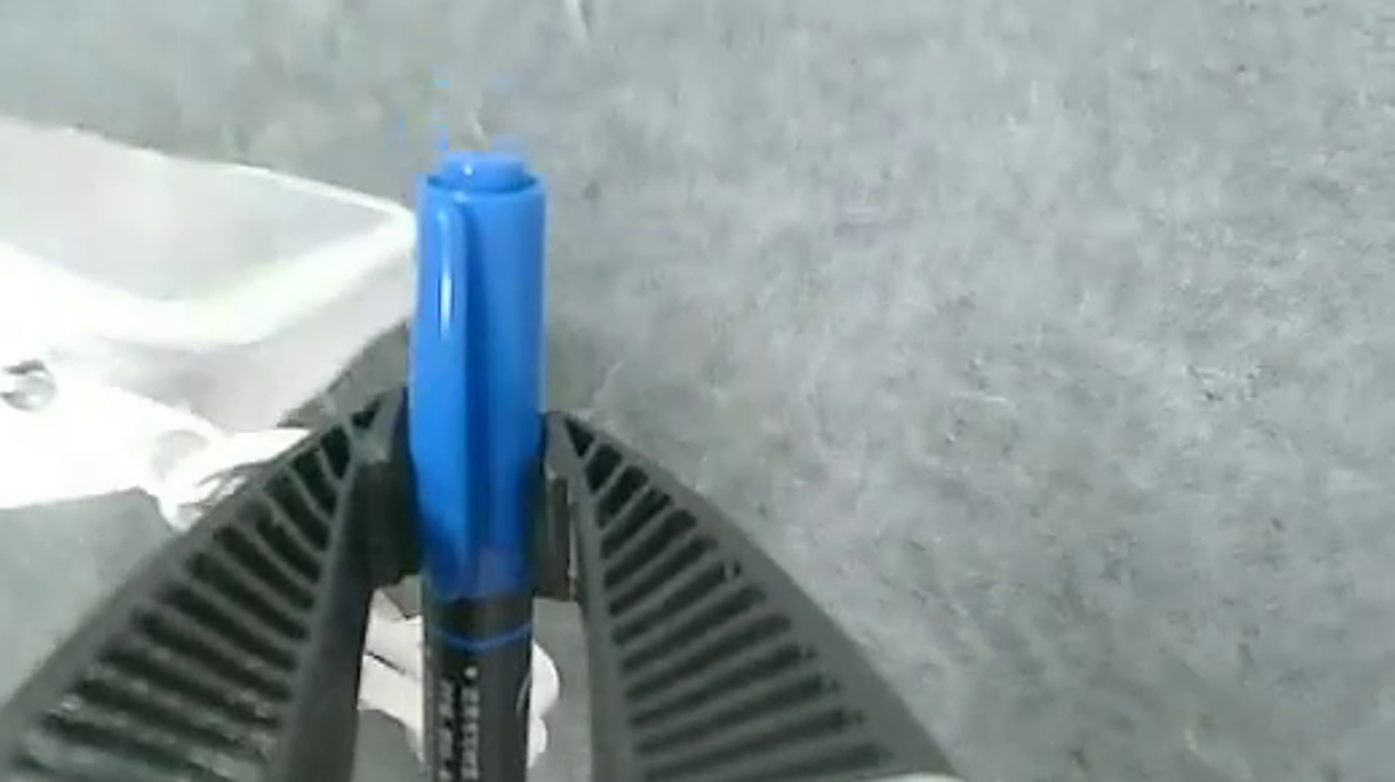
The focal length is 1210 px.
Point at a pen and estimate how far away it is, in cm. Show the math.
Location: (477, 342)
Endpoints: (420, 516), (533, 518)
Size in pixels = √((533 − 420)² + (518 − 516)²) = 113 px
Actual size ≈ 1.1 cm
Depth = focal length × actual size / size in pixels = 1210 × 1.1 / 113 = 11.8 cm
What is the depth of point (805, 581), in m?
0.27
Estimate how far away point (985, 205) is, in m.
0.33
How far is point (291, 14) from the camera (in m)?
0.38
